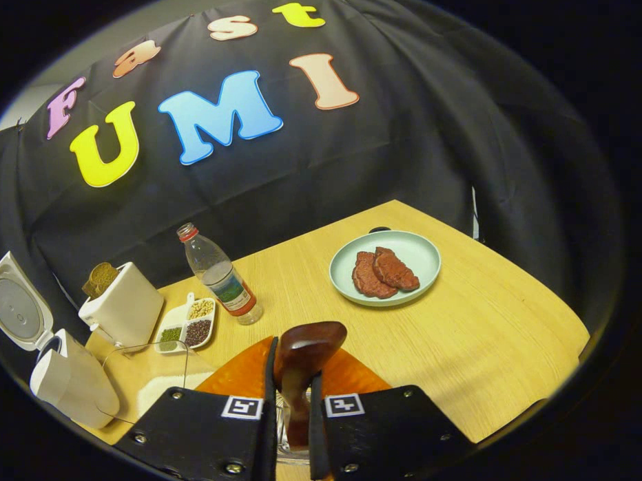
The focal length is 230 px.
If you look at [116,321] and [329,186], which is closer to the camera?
[116,321]

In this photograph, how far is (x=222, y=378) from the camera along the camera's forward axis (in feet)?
0.260

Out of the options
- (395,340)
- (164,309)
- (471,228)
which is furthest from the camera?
(471,228)

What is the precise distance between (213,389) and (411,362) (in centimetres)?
23.5

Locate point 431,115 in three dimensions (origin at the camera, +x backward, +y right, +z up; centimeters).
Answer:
(-56.4, 38.9, 47.0)

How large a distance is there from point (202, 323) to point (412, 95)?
95.6 centimetres

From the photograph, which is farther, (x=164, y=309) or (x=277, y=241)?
(x=277, y=241)

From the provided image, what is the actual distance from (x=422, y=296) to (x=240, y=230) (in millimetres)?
539

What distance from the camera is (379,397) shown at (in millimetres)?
66

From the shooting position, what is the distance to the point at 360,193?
69.2 centimetres

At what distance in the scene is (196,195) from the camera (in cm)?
56.4

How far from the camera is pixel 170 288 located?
0.539m

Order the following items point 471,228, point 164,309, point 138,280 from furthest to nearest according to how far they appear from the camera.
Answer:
point 471,228 → point 164,309 → point 138,280

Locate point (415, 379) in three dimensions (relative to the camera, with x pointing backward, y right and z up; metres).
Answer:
(-0.192, 0.118, -0.179)

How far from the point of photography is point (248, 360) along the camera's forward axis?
0.327ft

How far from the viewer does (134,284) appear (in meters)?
0.373

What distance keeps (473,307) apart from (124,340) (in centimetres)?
64.3

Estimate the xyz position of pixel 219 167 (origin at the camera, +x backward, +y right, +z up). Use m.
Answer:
(-0.557, -0.284, 0.242)

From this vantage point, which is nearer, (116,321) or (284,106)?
(116,321)

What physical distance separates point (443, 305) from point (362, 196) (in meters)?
0.503

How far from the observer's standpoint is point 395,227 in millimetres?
499

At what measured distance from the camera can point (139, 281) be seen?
0.397 metres

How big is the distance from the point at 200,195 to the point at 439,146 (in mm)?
779
